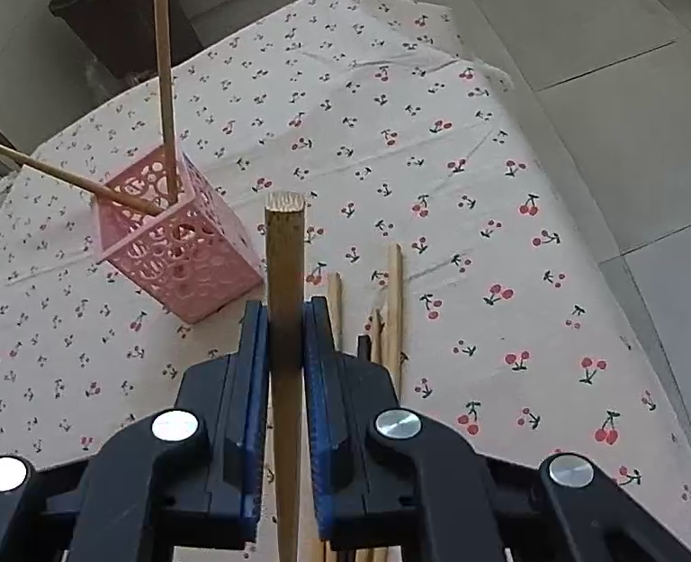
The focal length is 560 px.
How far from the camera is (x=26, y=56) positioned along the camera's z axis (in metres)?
0.952

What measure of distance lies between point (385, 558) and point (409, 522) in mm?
221

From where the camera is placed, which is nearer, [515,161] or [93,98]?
[515,161]

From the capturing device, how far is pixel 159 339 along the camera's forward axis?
397mm

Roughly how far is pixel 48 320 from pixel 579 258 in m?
0.435

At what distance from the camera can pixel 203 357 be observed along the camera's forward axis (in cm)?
37.6

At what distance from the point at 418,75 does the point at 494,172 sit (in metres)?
0.136

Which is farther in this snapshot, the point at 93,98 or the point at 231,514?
the point at 93,98

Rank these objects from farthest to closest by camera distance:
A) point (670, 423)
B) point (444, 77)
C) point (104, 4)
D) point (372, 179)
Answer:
point (104, 4) → point (444, 77) → point (372, 179) → point (670, 423)

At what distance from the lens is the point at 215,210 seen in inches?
13.96

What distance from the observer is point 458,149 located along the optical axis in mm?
389

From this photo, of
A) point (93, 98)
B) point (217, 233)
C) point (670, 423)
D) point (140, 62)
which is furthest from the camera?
point (93, 98)

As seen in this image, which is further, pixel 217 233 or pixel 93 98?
pixel 93 98

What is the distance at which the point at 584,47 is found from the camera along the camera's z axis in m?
0.740

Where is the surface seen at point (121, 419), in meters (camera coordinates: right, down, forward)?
(-0.157, 0.104, 0.369)

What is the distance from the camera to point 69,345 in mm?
428

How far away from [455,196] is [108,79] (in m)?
0.940

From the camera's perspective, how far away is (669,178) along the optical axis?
1.928 feet

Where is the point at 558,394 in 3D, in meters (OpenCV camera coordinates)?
(0.114, 0.063, 0.278)

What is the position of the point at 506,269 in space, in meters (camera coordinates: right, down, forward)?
(0.097, -0.005, 0.328)

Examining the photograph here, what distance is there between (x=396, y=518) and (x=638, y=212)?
0.622m

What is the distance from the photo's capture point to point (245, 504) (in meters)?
0.074

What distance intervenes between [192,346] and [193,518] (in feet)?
1.068
